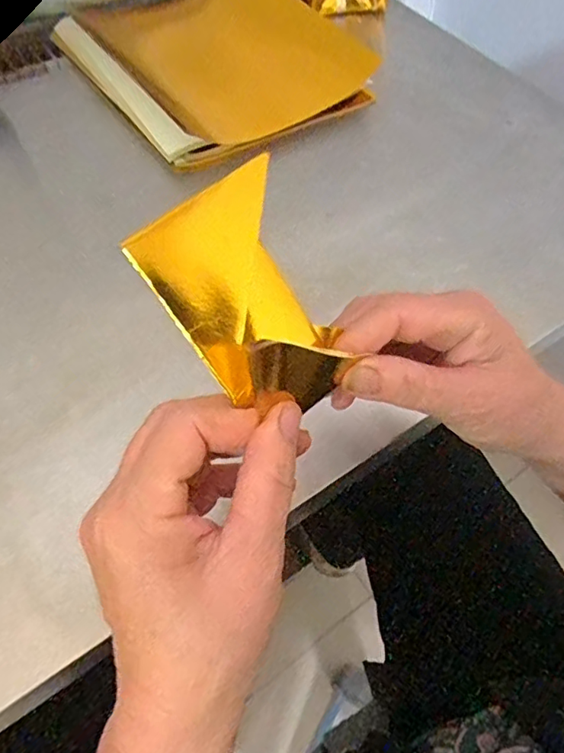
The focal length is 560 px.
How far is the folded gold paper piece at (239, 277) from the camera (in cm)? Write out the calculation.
Edge pixels: (187, 198), (319, 402)
Real span: about 10.2 cm
Span in the image = sqrt((319 - 187)^2 + (402 - 198)^2) = 243 px
Depth = focal length * real span / span in the image = 560 * 10.2 / 243 = 23.5 cm
